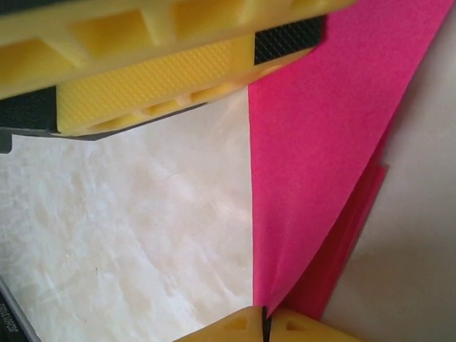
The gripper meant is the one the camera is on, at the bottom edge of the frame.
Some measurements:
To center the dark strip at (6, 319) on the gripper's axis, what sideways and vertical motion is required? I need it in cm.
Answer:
22.2 to the left; 14.8 down
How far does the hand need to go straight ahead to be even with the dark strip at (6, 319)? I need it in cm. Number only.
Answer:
14.7
